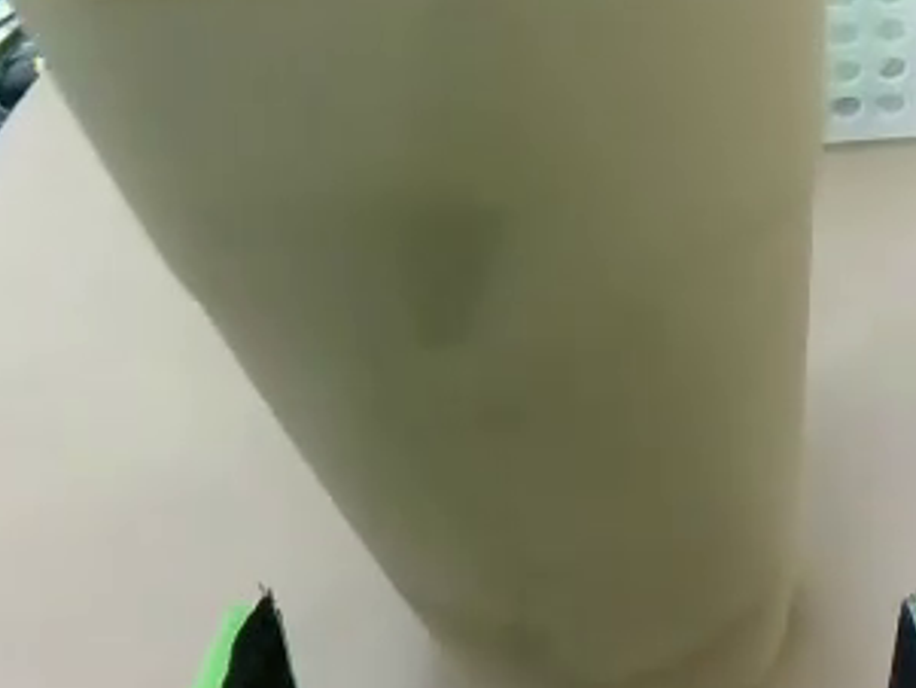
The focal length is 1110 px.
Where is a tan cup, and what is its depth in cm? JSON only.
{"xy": [424, 7], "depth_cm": 7.5}
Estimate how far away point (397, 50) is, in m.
0.08
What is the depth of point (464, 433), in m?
0.11
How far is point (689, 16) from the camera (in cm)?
8.5
